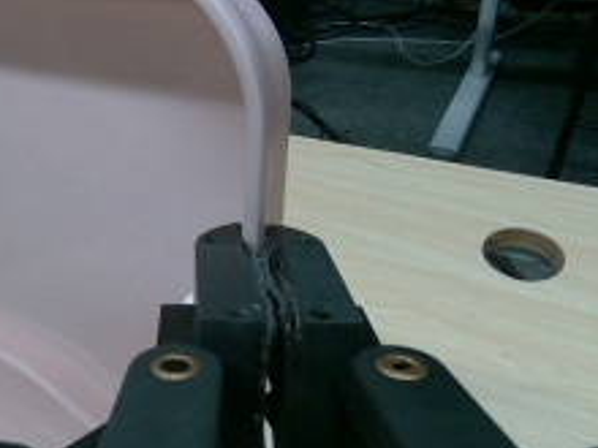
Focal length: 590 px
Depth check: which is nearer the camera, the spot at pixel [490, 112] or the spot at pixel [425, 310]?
the spot at pixel [425, 310]

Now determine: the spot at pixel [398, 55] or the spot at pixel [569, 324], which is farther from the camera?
the spot at pixel [398, 55]

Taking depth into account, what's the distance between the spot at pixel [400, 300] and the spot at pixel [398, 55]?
160.8 cm

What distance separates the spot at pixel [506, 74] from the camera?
176.4 cm

